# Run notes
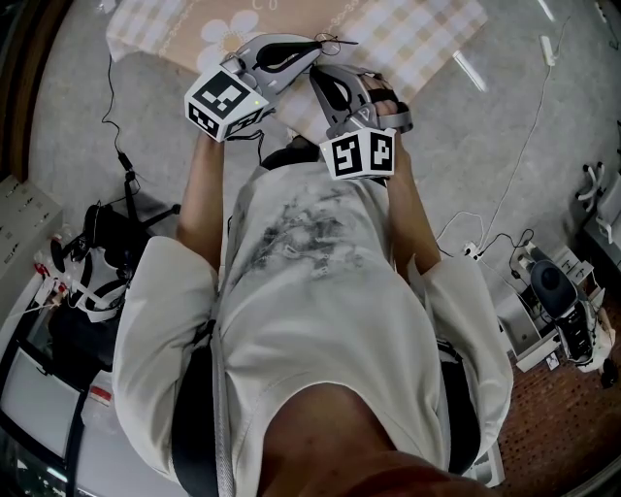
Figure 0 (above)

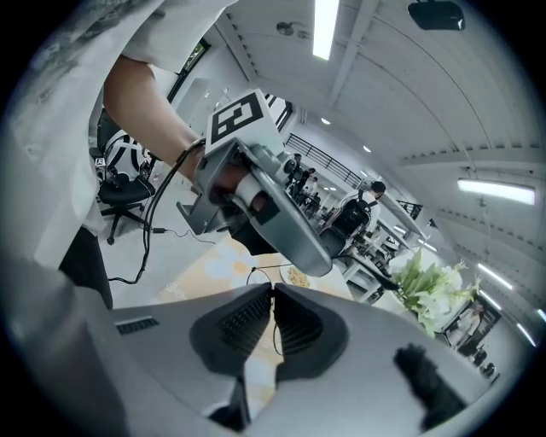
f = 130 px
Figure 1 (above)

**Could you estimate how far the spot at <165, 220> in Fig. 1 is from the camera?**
1.20 m

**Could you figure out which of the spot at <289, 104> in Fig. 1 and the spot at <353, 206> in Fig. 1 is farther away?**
the spot at <289, 104> in Fig. 1

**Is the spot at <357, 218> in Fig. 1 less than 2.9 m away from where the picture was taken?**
yes

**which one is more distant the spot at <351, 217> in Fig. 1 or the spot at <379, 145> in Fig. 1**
the spot at <379, 145> in Fig. 1

